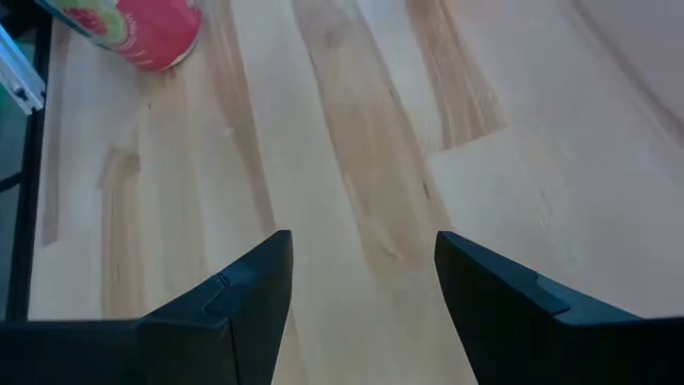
<question>How far does the surface at <653, 252> lie from the point of view of this shot in cm? Roughly is fine.</question>
<answer>14 cm.</answer>
<question>Is the surface at <322, 156> more remote from the camera than the surface at <513, 349>?</question>
<answer>Yes.</answer>
<question>Tell me the distance from the camera to the surface at <658, 229>. I need it in cm. Roughly is fine.</question>
<answer>14 cm.</answer>
<question>Any idea how far the surface at <464, 154> is from the surface at <322, 156> in cm? Roughly is fine.</question>
<answer>8 cm.</answer>
<question>The surface at <464, 154> or the surface at <18, 136>, farther from camera?</question>
<answer>The surface at <18, 136>.</answer>
